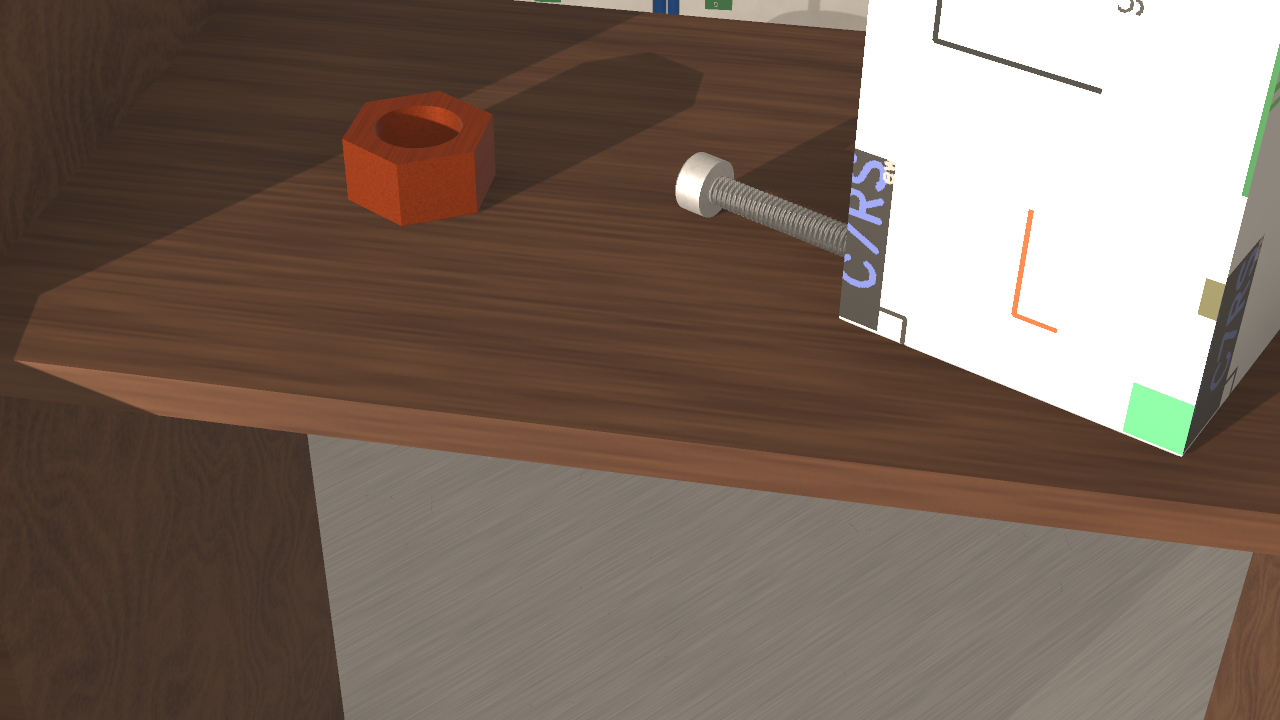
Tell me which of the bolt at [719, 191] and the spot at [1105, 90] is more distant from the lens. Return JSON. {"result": "bolt at [719, 191]"}
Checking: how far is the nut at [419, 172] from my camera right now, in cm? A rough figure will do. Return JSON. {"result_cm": 33}
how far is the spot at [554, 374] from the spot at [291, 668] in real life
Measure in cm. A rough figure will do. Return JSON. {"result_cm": 25}
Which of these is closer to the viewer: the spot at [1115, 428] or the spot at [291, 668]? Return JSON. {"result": "spot at [1115, 428]"}
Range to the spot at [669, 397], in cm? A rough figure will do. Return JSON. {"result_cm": 29}
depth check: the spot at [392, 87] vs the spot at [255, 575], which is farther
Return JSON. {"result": "spot at [255, 575]"}
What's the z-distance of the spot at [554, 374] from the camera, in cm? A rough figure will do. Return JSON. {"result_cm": 29}
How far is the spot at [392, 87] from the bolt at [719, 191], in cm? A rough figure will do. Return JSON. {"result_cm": 9}
